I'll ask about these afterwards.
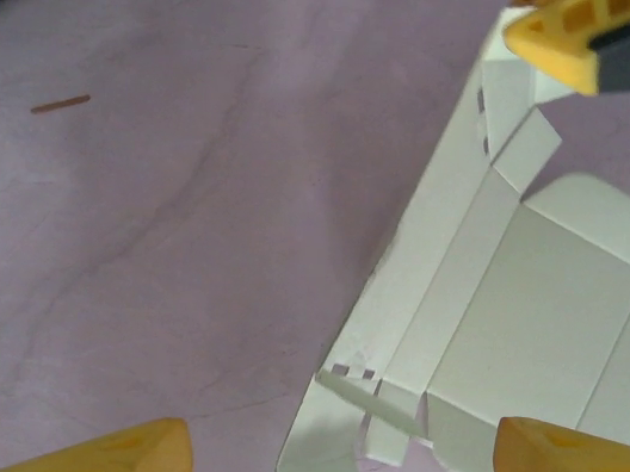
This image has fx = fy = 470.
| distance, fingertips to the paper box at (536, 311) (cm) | 26.2 |
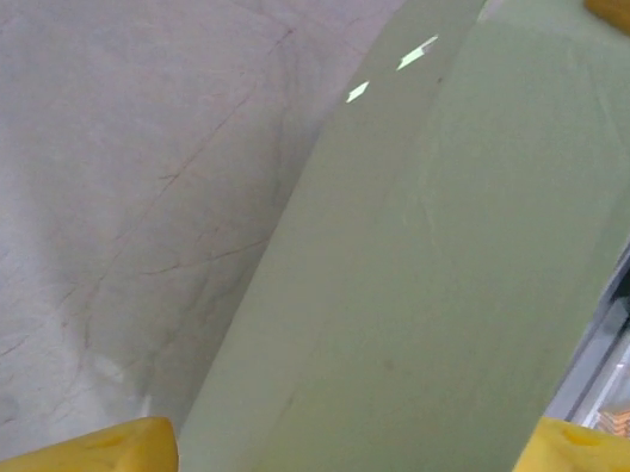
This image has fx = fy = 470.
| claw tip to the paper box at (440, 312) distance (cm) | 3.5 |
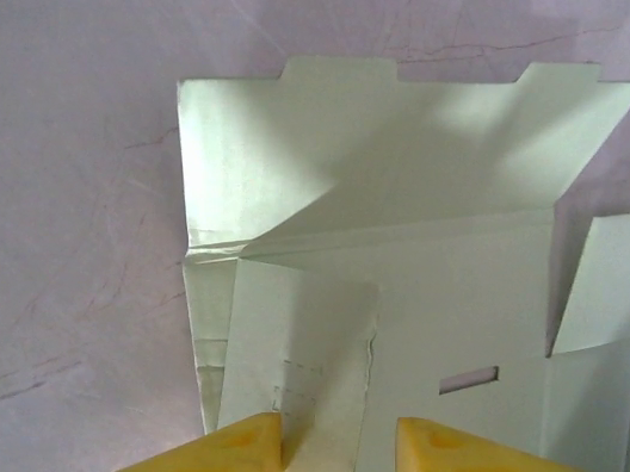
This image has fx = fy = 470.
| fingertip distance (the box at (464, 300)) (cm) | 5.4 |
